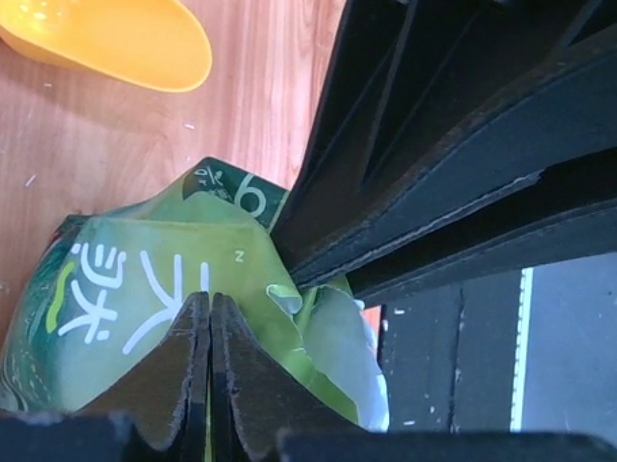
closest between point column 442, row 229 and the orange-yellow scoop near column 91, row 22 = point column 442, row 229
depth order point column 415, row 397 vs point column 583, row 132 - farther = point column 415, row 397
point column 229, row 373 depth from viewpoint (centimetres) = 9.3
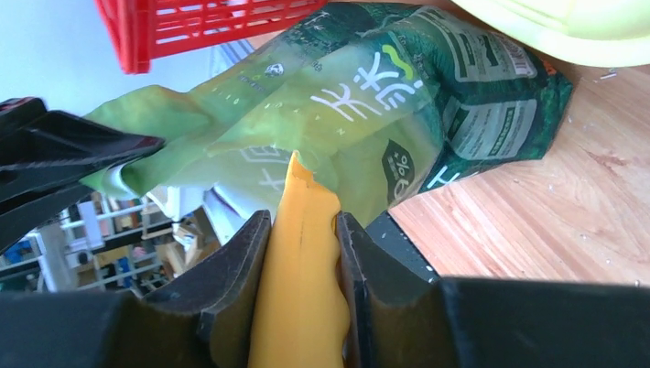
closest between the yellow scoop near column 297, row 299 and point column 89, row 161 = yellow scoop near column 297, row 299
depth order point column 257, row 318 vs point column 119, row 167 - farther = point column 119, row 167
point column 449, row 73 depth from viewpoint (centimetres) = 22.5
